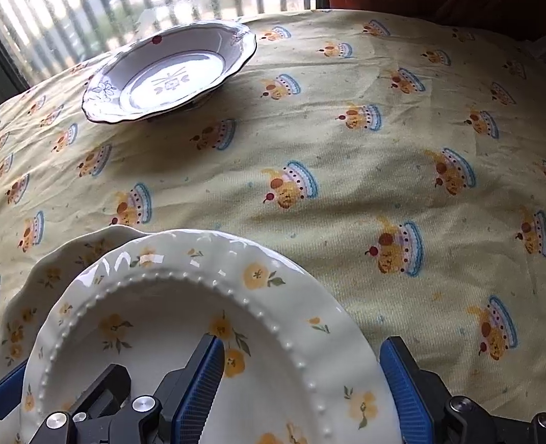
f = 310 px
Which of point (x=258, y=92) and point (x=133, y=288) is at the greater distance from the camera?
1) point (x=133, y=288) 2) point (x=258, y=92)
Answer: 2
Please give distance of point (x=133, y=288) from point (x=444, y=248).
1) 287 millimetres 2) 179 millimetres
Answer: 2
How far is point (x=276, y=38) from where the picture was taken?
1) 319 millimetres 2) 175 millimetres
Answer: 1
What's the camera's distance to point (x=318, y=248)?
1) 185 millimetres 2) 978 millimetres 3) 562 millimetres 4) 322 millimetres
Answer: 1
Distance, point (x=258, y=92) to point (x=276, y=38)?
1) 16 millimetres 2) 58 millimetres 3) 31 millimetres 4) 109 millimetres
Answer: 4
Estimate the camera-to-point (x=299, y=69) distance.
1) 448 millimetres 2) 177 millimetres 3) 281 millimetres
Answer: 3
